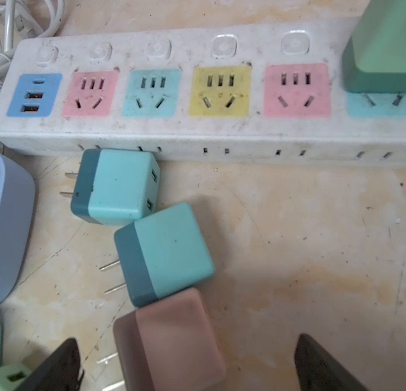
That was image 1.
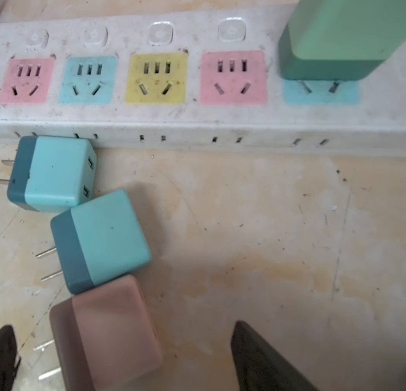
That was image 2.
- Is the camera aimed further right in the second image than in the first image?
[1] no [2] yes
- 2
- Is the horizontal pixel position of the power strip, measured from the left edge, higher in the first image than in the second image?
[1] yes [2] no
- 1
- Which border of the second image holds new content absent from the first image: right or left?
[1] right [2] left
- 1
